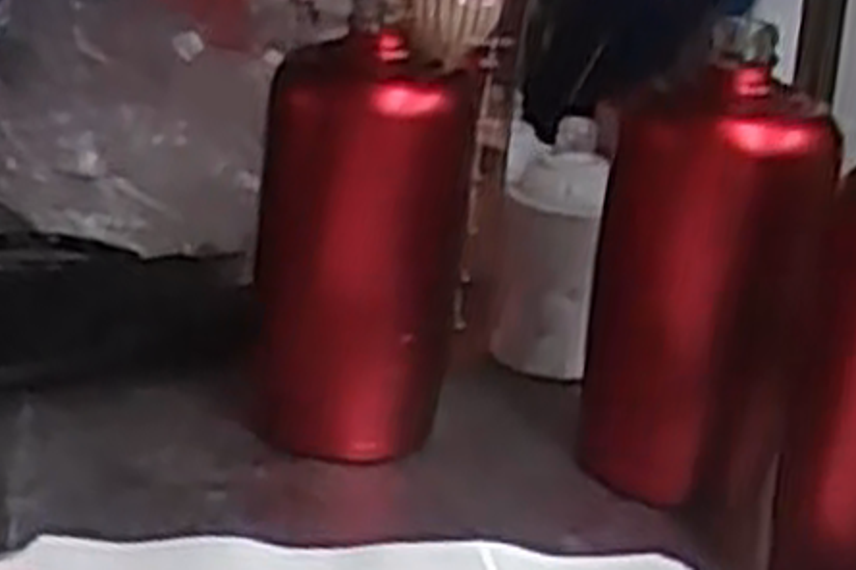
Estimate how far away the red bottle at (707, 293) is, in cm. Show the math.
Edge pixels: (768, 26), (620, 494)
Real size ≈ 19.9 cm
Size in pixels = √((768 − 620)² + (494 − 26)²) = 491 px
Focal length ≈ 1550 px
Depth = focal length × real size ÷ size in pixels = 1550 × 19.9 ÷ 491 = 62.8 cm
